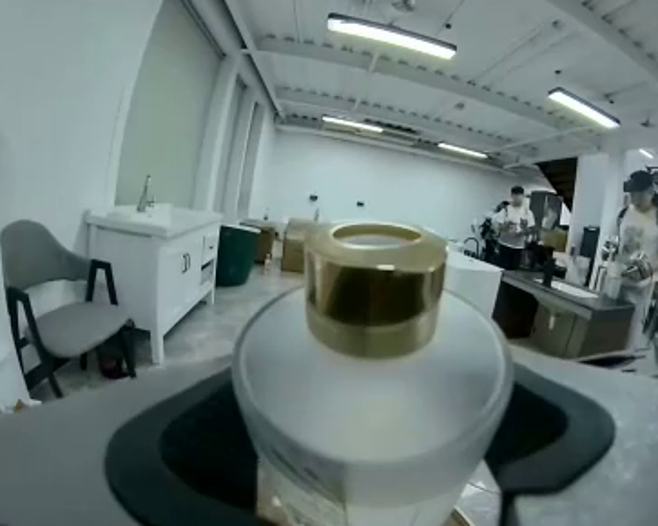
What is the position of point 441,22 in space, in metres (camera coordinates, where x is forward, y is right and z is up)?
(1.801, 0.990, 2.220)

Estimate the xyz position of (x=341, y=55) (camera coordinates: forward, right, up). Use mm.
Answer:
(2728, 84, 2489)

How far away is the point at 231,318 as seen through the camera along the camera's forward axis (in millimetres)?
2252

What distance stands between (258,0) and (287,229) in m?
2.881

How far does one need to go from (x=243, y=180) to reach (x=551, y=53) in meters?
4.714

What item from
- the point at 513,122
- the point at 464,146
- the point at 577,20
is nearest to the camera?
the point at 577,20

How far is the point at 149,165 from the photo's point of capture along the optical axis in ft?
6.465

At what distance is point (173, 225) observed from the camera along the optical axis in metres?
1.444

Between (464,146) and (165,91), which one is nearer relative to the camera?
(165,91)

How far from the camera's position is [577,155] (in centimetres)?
343.8

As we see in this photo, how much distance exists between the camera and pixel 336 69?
3.292 metres

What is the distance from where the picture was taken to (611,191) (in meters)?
2.930

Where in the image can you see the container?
(372, 387)

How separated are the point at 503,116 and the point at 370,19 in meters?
2.943

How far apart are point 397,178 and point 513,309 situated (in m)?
3.932

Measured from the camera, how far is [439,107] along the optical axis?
388.9 cm

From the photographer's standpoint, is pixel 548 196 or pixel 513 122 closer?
pixel 513 122

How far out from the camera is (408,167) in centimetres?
508.0
